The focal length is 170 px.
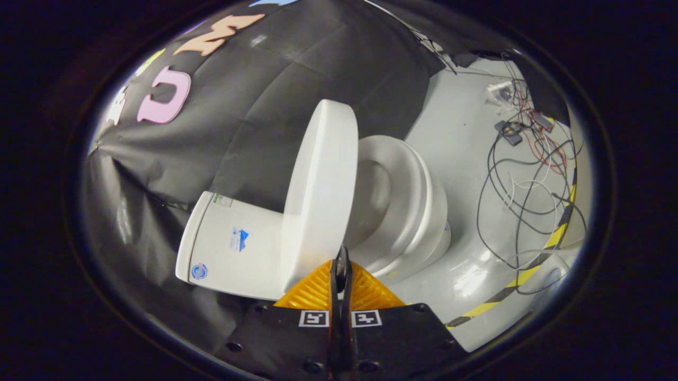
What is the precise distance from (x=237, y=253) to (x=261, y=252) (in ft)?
0.235

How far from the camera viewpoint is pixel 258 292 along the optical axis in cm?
33.8

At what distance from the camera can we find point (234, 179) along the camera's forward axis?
2.006 ft

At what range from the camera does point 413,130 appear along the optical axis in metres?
0.714

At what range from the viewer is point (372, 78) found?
53.1 cm

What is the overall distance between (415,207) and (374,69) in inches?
26.99

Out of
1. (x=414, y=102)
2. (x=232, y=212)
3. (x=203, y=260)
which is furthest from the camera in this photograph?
(x=414, y=102)

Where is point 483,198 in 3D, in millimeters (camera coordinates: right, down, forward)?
(425, 4, 397)

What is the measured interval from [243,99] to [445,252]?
2.901 ft

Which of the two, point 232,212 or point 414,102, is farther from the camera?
point 414,102

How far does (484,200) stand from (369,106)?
582mm

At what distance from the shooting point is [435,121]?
0.626 metres

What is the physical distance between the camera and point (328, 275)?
0.113 meters

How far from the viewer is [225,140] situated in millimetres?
511

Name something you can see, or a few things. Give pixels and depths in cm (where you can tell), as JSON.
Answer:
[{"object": "seat", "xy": [408, 201], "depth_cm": 21.1}, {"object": "tank", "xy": [233, 243], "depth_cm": 38.9}, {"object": "yellow-and-black tape strip", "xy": [528, 274]}]

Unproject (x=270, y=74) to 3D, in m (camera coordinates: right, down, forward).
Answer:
(-0.257, -0.498, 0.419)

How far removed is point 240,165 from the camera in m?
0.592

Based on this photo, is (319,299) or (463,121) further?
(463,121)
